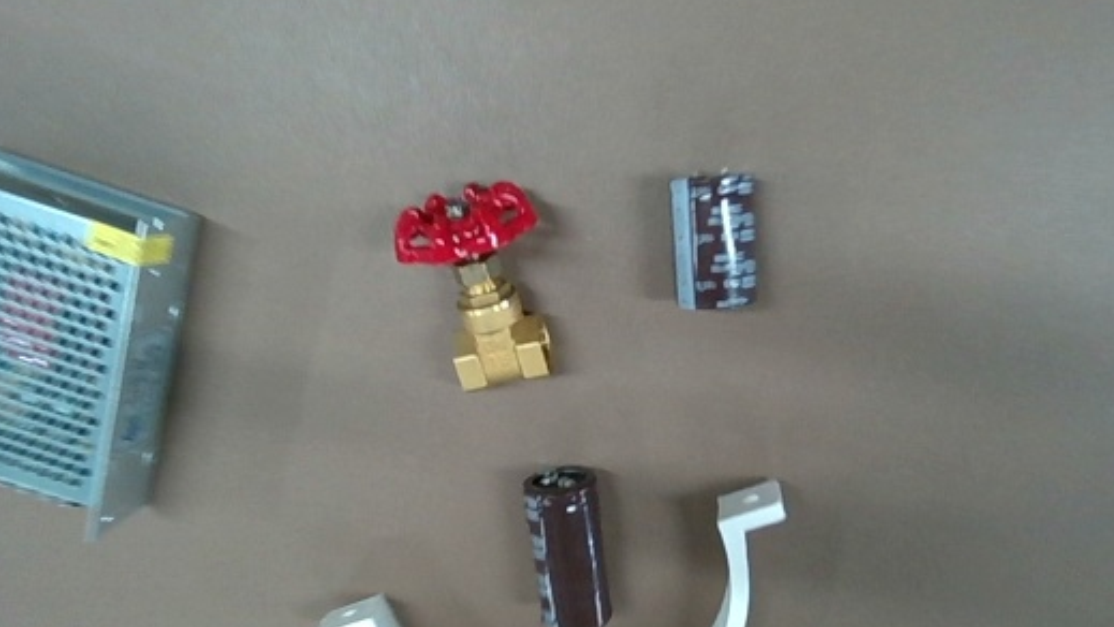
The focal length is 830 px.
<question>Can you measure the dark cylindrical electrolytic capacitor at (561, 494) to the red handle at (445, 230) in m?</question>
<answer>0.108 meters.</answer>
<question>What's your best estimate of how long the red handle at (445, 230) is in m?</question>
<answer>0.048 meters.</answer>
